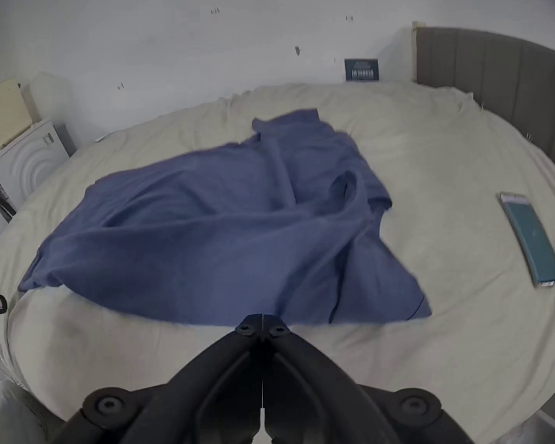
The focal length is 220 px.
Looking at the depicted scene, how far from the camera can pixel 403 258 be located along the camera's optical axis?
0.20 meters

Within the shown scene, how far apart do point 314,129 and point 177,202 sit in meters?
0.28

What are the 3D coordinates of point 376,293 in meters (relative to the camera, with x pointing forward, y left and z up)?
(0.160, -0.080, -0.057)

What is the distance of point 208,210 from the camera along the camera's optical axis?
0.28 metres

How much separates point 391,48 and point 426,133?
32.79 inches

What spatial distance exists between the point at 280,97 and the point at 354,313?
2.386ft

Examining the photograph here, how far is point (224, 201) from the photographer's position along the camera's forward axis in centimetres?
28.1

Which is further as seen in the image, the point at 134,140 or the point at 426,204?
the point at 134,140

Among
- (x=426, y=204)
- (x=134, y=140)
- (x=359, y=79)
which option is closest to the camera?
(x=426, y=204)

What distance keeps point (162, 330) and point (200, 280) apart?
66mm

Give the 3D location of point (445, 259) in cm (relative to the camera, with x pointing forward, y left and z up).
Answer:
(18.8, -17.9, -3.9)

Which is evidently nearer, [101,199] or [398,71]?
[101,199]

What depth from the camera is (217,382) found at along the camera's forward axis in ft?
0.18

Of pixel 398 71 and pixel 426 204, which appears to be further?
pixel 398 71

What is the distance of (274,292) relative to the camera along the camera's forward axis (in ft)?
0.57

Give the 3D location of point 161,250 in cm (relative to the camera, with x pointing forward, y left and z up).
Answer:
(21.3, 12.5, -3.2)

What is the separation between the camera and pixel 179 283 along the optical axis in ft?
0.65

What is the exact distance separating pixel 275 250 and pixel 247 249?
0.03 meters

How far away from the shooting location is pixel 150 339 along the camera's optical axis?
17.2 cm

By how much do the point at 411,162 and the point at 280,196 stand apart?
0.733 feet

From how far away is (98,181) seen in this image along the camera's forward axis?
43.5 centimetres

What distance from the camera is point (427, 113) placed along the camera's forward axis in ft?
1.42

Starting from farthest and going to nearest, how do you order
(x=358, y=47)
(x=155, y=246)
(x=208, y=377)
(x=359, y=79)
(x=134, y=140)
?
(x=359, y=79)
(x=358, y=47)
(x=134, y=140)
(x=155, y=246)
(x=208, y=377)
